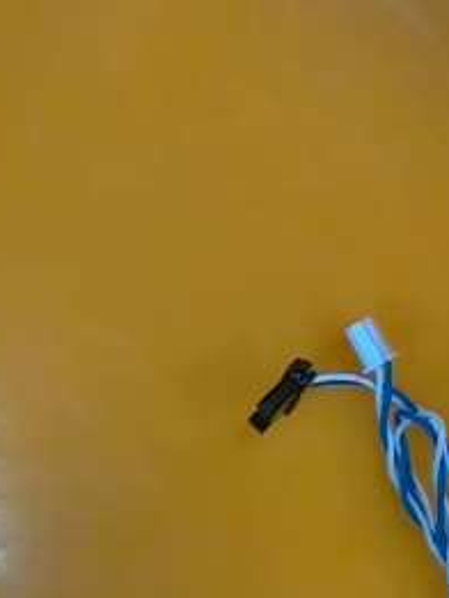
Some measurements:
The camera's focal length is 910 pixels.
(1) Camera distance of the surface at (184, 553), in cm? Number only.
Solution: 16.5
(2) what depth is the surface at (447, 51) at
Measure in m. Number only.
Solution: 0.152
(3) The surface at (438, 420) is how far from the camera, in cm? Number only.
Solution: 15.3
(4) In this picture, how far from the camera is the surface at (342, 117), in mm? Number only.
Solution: 154
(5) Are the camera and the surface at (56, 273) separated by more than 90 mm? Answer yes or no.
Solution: Yes
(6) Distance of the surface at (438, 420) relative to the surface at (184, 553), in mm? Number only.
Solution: 53
